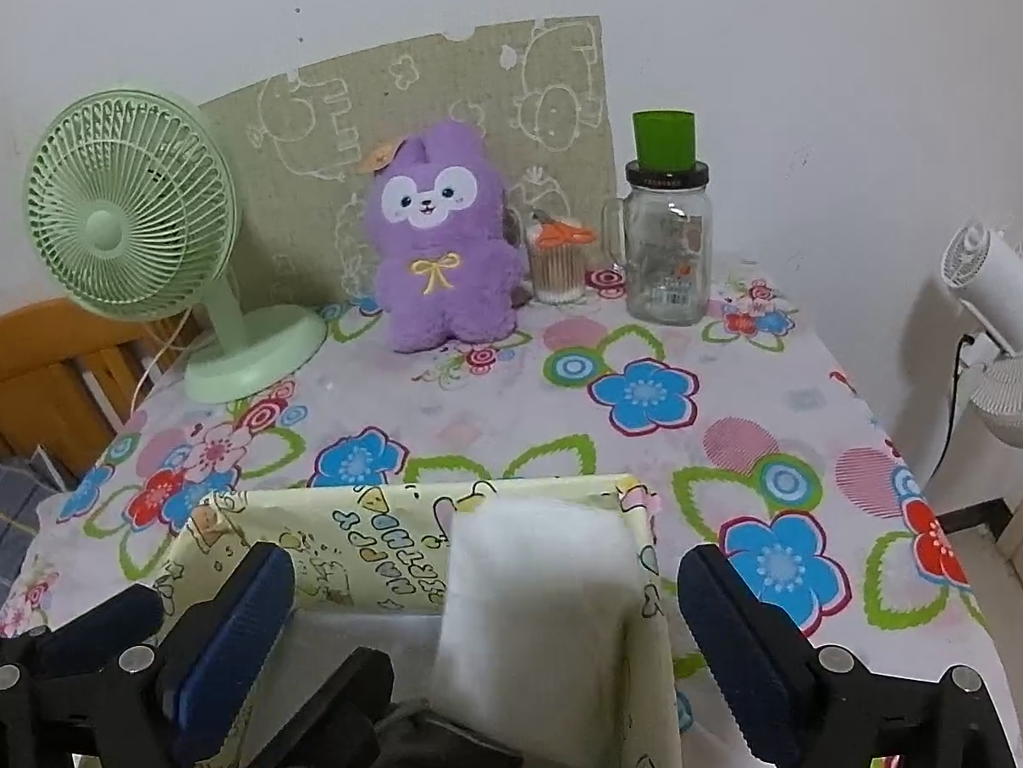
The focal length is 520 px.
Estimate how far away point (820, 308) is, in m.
0.580
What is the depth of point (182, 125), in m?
0.309
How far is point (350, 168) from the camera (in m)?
0.525
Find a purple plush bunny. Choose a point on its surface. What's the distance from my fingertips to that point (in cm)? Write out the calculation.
Where the fingertips would meet: at (488, 551), depth ≈ 12.9 cm
Purple plush bunny: at (448, 271), depth ≈ 45.3 cm
Forward = object depth − fingertip depth = 45.3 − 12.9 = 32.4 cm
Right of the fingertips ≈ -3.3 cm
Down from the fingertips ≈ -15.7 cm
Total distance = √(forward² + right² + down²) = √(32.4² + (-3.3)² + (-15.7)²) = 36.2 cm
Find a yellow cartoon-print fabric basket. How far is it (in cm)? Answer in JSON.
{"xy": [363, 547], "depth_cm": 22.2}
